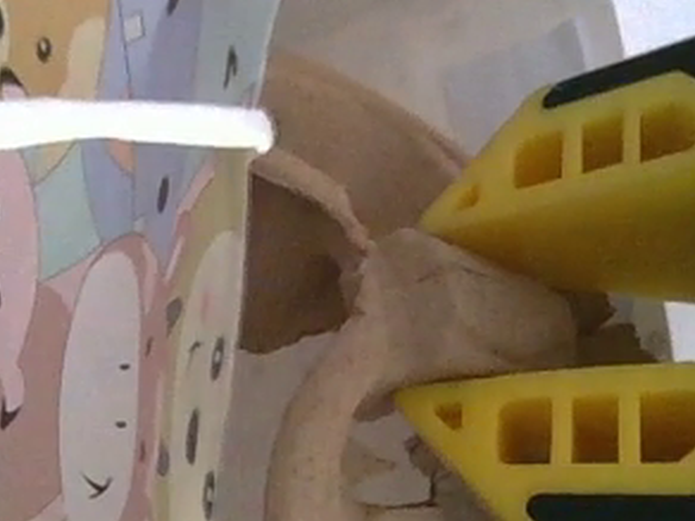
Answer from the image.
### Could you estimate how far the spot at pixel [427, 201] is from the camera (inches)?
8.3 in

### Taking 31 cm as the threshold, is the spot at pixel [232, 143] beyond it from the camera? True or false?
False

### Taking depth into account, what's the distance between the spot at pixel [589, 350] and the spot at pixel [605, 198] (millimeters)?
39 mm

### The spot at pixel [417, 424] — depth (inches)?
6.2 in

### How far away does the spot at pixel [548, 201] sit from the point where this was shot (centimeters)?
16.6 cm

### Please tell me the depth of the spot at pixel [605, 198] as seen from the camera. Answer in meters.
0.162 m

